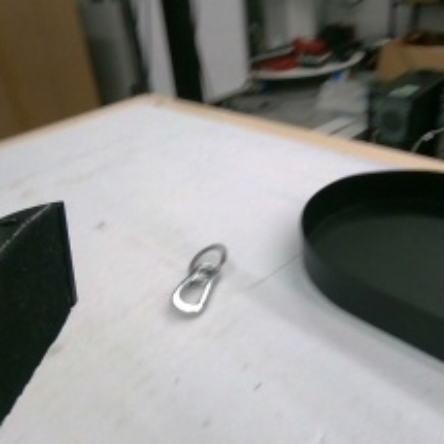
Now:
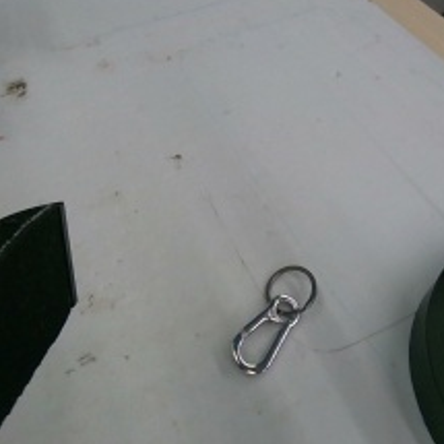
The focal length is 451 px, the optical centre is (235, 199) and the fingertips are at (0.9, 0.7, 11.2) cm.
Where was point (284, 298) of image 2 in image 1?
[205, 264]
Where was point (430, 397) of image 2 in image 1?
[335, 282]
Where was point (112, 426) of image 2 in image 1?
[88, 380]
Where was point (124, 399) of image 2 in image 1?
[94, 362]
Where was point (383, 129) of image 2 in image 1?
[247, 175]
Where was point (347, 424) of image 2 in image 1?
[275, 320]
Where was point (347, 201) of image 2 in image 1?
[235, 212]
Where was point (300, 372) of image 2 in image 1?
[230, 304]
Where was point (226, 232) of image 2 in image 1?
[150, 250]
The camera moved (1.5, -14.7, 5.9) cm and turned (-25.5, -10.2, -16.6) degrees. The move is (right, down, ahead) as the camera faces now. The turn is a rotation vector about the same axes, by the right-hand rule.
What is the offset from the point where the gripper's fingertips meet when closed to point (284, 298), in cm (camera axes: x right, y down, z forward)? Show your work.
Same point in image 1: (205, 264)
Lens distortion: small
With the camera's turn undone = (205, 264) rotated by (25.5, 10.2, 16.6) degrees = (298, 61)
Parallax in y = 61 - 298 = -237 px
Pixels from centre = 61 - 199 = -138 px
Depth = (focal length * move down - pixels from centre * move ahead) / parallax = (451 * (-14.7) - (-138) * 5.9) / (-237) = (-6629.7 - (-814.2)) / (-237) = -5815.5 / (-237) = 24.5 cm
Right of the camera = (x - centre x) * depth / focal length = (284 - 235) * 24.5 / 451 = 2.7 cm
Down from the camera = (y - centre y) * depth / focal length = (298 - 199) * 24.5 / 451 = 5.4 cm
Offset = (right, down, depth) - fingertips = (2.7, 5.4, 24.5) - (0.9, 0.7, 11.2) = (1.8, 4.7, 13.3) cm
Is that point where the fingertips would close? no
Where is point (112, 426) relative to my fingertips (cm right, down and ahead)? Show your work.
Same point in image 1: (88, 380)
Lens distortion: small
With the camera's turn undone = (88, 380) rotated by (25.5, 10.2, 16.6) degrees = (165, 136)
Parallax in y = 136 - 426 = -290 px
Pixels from centre = 136 - 199 = -63 px
Depth = (focal length * move down - pixels from centre * move ahead) / parallax = (451 * (-14.7) - (-63) * 5.9) / (-290) = (-6629.7 - (-371.7)) / (-290) = -6258 / (-290) = 21.6 cm
Right of the camera = (x - centre x) * depth / focal length = (112 - 235) * 21.6 / 451 = -5.9 cm
Down from the camera = (y - centre y) * depth / focal length = (426 - 199) * 21.6 / 451 = 10.9 cm
Offset = (right, down, depth) - fingertips = (-5.9, 10.9, 21.6) - (0.9, 0.7, 11.2) = (-6.8, 10.2, 10.4) cm
Is that point where the fingertips would close? no
